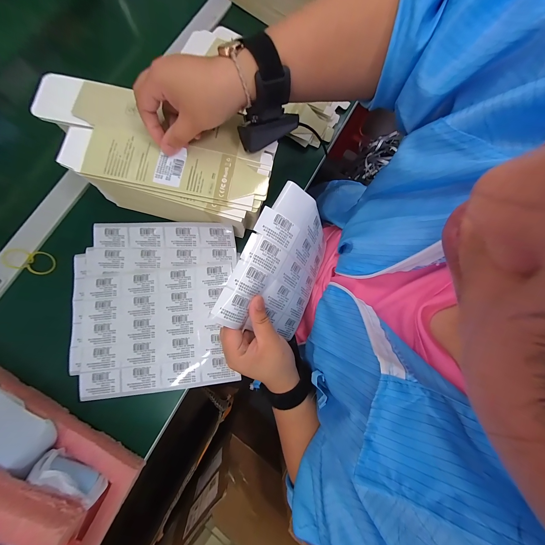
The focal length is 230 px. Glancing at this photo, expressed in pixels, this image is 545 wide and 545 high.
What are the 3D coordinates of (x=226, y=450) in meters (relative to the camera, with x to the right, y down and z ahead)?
(-0.127, 0.489, 0.629)

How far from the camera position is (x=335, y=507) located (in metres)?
0.20

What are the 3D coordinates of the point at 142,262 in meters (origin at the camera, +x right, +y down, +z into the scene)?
(-0.191, -0.015, 0.336)

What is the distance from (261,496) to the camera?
0.57 metres

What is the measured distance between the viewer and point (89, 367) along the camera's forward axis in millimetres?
306

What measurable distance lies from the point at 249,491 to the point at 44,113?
0.81m

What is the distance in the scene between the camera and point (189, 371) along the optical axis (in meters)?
0.31

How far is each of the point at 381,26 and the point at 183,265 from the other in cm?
33.5

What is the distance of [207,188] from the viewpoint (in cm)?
26.9

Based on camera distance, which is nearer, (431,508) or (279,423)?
(431,508)

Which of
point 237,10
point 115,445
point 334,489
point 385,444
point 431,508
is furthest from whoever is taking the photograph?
point 237,10

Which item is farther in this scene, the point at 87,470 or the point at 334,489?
the point at 87,470

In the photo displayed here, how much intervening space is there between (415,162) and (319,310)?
19.1cm

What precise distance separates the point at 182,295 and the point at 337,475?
0.27 metres

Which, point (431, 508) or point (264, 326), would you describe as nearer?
point (431, 508)

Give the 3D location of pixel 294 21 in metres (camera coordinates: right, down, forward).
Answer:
(0.019, -0.221, 0.201)

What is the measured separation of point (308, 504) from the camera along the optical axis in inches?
9.71

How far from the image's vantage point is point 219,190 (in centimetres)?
27.1

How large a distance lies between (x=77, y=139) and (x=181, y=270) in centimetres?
19.0

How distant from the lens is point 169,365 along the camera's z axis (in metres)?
0.31

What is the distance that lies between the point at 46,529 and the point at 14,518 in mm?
27

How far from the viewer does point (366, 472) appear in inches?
5.79

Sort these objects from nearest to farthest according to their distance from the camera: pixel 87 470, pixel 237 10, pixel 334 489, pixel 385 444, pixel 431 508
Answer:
pixel 431 508
pixel 385 444
pixel 334 489
pixel 87 470
pixel 237 10
